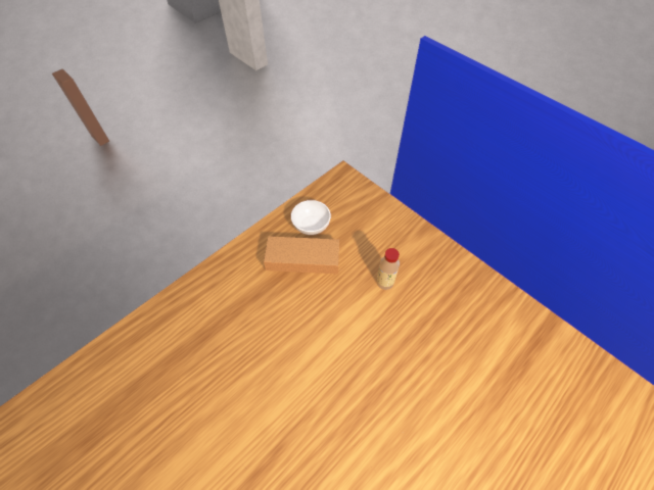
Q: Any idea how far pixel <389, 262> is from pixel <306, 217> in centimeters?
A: ~29.3 cm.
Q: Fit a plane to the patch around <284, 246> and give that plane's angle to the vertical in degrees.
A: ~90 deg.
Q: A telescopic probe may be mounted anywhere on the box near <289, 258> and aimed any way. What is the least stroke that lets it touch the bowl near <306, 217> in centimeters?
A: ~1.9 cm.
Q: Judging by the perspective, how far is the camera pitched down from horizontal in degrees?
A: ~57 deg.
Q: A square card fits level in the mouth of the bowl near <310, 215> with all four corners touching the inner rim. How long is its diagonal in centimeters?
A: ~9.4 cm.
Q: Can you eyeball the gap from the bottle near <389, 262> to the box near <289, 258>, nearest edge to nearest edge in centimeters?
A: ~9.2 cm.
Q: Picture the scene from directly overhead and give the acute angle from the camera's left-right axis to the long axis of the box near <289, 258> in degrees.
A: ~3 deg.
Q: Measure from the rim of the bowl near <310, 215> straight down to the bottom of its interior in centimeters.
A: ~3.4 cm.
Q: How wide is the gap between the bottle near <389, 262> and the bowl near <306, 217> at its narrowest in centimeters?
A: ~17.4 cm.
